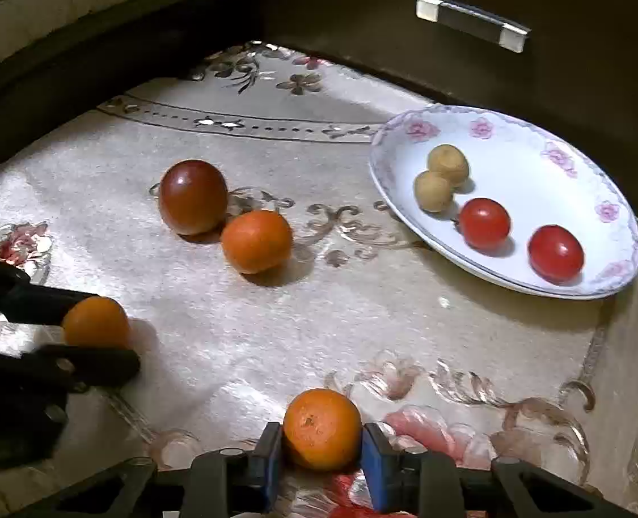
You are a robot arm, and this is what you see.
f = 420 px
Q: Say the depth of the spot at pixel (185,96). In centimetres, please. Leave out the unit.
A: 34.6
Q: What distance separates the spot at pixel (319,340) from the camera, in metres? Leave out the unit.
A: 0.190
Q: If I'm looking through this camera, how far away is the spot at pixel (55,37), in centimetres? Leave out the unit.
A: 28.0
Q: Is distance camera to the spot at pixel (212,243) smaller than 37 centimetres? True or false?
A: True.
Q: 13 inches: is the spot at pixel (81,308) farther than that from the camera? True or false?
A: False.
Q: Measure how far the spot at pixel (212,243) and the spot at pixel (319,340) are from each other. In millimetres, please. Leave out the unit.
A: 84
